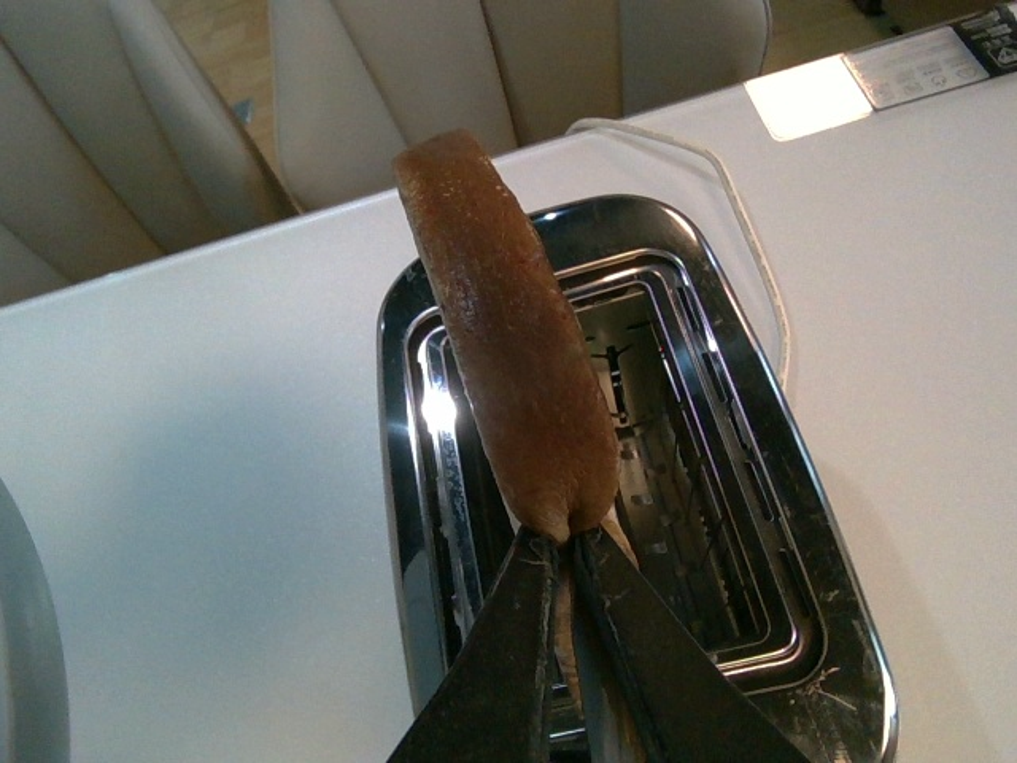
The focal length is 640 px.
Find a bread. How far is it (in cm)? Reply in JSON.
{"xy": [534, 396], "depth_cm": 9.7}
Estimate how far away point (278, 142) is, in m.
0.619
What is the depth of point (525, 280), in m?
0.104
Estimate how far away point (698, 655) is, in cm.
6.9
